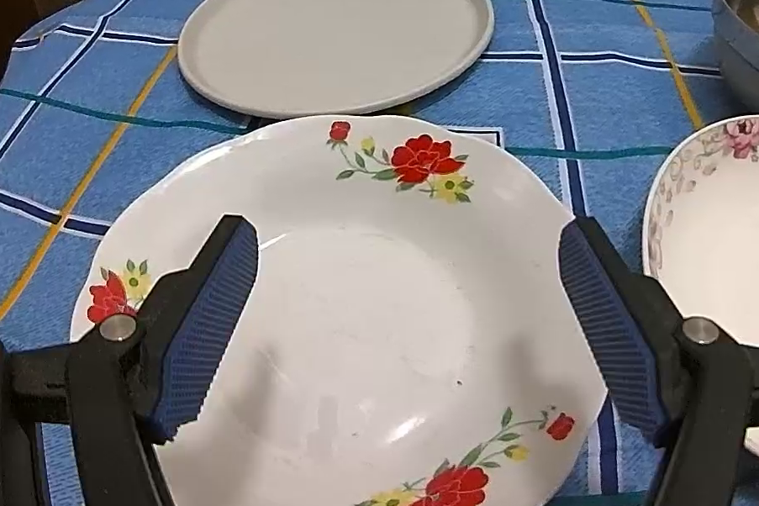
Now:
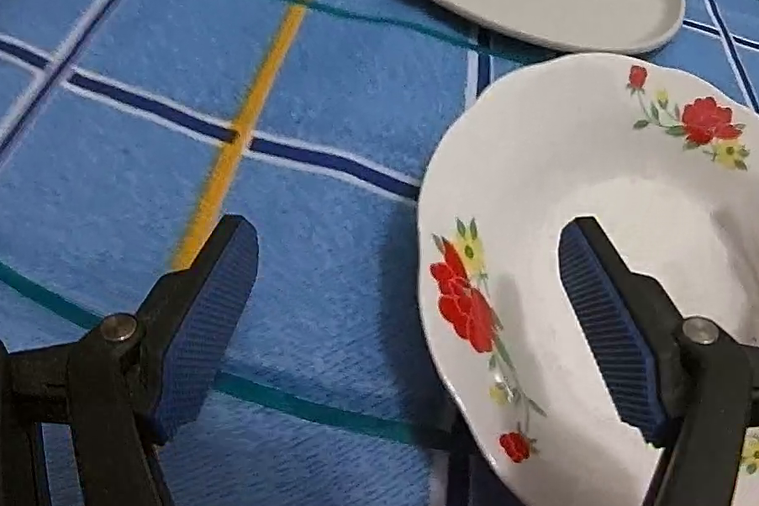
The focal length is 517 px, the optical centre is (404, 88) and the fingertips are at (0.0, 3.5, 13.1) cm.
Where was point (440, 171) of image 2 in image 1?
[121, 227]
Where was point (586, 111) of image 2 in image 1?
[283, 170]
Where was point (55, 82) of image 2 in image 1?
out of view
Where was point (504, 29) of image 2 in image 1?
[269, 113]
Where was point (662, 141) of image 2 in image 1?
[372, 186]
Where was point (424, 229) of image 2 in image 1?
[95, 265]
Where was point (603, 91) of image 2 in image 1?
[301, 150]
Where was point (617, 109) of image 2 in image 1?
[318, 164]
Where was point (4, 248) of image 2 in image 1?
out of view
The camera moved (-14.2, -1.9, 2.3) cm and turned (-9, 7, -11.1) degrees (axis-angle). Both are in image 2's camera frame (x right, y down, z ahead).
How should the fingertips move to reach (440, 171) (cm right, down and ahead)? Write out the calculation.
In image 1: (121, 227)
Lens distortion: too large to triangulate
Estimated depth ~ 13.6 cm
Right of the camera = (x - centre x) * depth / focal length = (440 - 404) * 13.6 / 517 = 0.9 cm
Down from the camera = (y - centre y) * depth / focal length = (171 - 88) * 13.6 / 517 = 2.2 cm
Offset = (right, down, depth) - fingertips = (0.9, 2.2, 13.6) - (0.0, 3.5, 13.1) = (0.9, -1.3, 0.5) cm
Between the fingers? maybe
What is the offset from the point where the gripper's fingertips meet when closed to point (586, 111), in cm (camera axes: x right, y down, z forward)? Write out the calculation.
In image 1: (283, 170)
Lens distortion: small
With the camera's turn undone = (283, 170) rotated by (9, -7, 11.1) degrees = (210, 58)
Parallax in x = 210 - 586 = -376 px
Pixels from centre = 210 - 404 = -194 px
Depth = (focal length * move right - pixels from centre * move ahead) / parallax = (517 * (-14.2) - (-194) * 2.3) / (-376) = (-7341.4 - (-446.2)) / (-376) = -6895.2 / (-376) = 18.3 cm
Right of the camera ~ 6.7 cm
Down from the camera ~ 0.9 cm
Offset = (right, down, depth) - fingertips = (6.7, 0.9, 18.3) - (0.0, 3.5, 13.1) = (6.7, -2.6, 5.2) cm
Between the fingers? no
